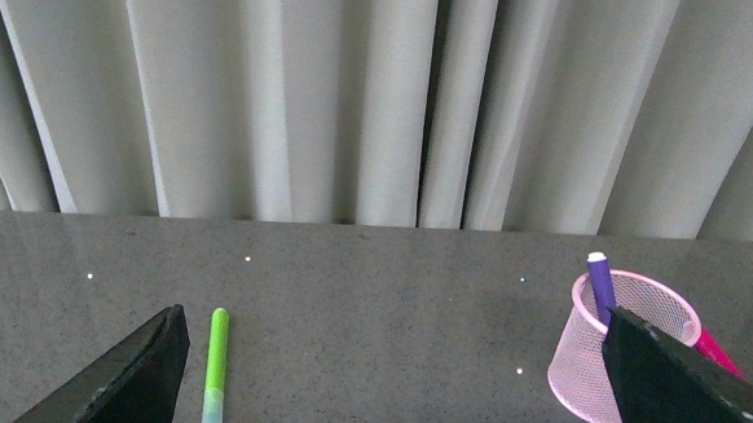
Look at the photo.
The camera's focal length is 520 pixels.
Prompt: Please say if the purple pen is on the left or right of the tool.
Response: right

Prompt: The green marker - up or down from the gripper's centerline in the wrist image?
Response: down

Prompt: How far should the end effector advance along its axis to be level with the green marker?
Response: 24.1cm

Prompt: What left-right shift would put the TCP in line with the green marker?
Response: left 11.7cm

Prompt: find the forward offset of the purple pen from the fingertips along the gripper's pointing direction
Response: 25.9cm

